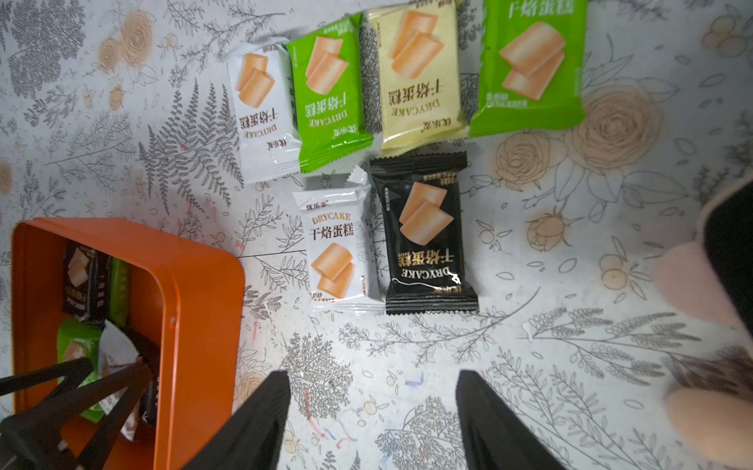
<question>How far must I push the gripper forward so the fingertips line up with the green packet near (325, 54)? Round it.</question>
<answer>0.13 metres.</answer>
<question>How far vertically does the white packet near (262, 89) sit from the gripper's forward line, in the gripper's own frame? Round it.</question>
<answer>0.09 metres up.</answer>
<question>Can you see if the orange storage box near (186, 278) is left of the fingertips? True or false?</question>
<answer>True.</answer>
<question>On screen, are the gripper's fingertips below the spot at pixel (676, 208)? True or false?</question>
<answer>True.</answer>
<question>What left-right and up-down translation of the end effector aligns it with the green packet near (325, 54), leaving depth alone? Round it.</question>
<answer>0.03 metres to the left and 0.11 metres up.</answer>
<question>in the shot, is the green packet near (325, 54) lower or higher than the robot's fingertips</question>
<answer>Higher.</answer>
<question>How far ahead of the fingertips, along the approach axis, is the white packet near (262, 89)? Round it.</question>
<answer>0.14 metres.</answer>
